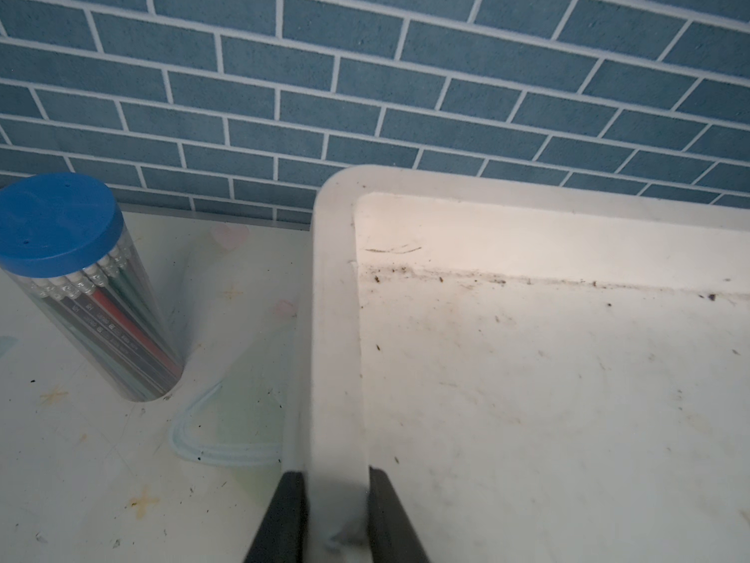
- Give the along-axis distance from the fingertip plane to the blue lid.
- ~5 inches
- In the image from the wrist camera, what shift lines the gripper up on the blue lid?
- 6 inches left, 1 inch up
